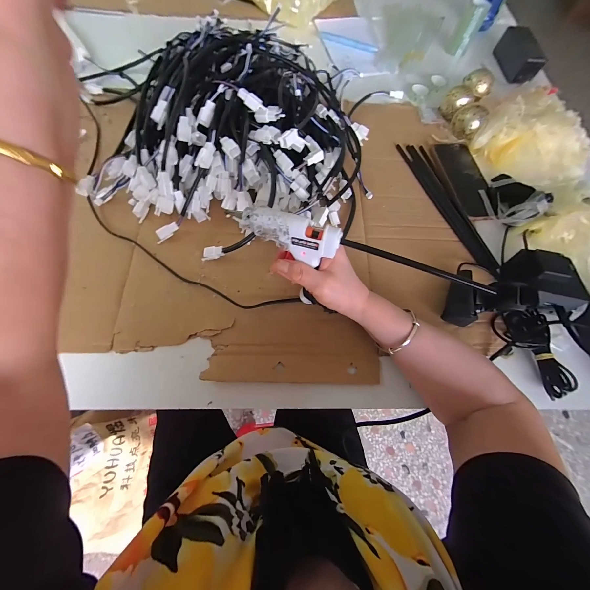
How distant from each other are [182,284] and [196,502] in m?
0.252

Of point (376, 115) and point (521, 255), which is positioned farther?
point (376, 115)

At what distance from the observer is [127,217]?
402 mm

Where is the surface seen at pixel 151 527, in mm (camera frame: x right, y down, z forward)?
(-93, 150, 169)

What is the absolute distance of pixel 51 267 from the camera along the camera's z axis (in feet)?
0.530

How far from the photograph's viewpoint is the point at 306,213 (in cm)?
39.4

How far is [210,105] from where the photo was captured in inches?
14.39

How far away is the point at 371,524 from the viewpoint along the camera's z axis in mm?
221

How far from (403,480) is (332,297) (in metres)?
1.038

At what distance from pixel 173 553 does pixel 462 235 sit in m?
0.511

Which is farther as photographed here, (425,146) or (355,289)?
(425,146)

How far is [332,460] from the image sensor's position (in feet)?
0.967

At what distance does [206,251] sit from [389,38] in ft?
2.376

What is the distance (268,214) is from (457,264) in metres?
0.302

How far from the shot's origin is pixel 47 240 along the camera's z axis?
0.513 ft

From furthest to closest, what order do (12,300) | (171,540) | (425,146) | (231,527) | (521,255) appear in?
(425,146)
(521,255)
(231,527)
(171,540)
(12,300)

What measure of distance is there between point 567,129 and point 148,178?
0.725m

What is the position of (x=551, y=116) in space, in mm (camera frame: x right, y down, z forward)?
(482, -336, 492)

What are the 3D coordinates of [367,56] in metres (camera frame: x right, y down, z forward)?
(0.170, -0.564, 0.617)

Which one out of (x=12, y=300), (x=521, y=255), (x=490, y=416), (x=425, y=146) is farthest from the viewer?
(x=425, y=146)

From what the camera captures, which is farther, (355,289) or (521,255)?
(521,255)

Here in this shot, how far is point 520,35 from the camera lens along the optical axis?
0.594m

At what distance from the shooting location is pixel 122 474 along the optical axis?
765 mm
